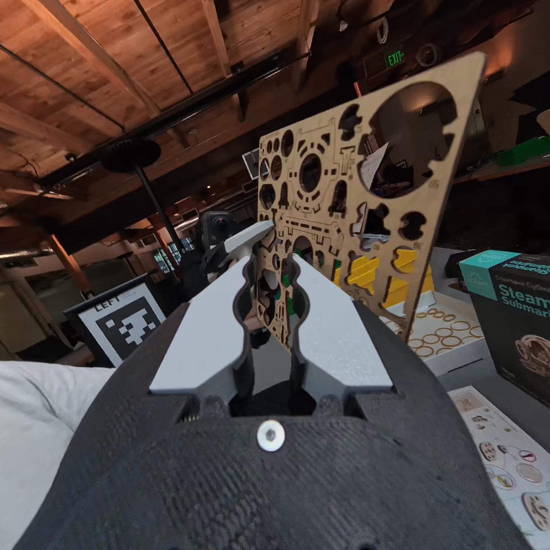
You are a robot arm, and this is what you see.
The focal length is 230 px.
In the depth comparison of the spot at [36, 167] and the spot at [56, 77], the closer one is the spot at [56, 77].
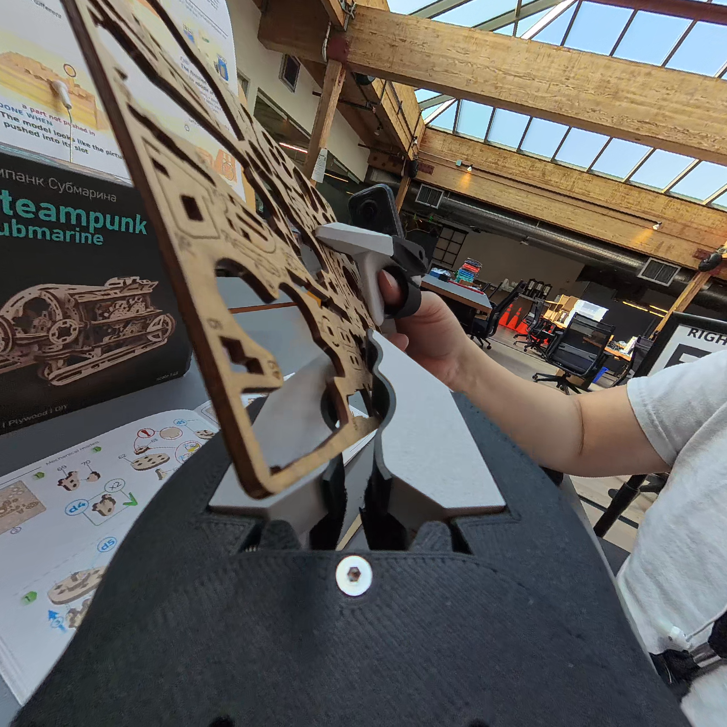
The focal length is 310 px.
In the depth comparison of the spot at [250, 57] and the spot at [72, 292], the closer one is the spot at [72, 292].
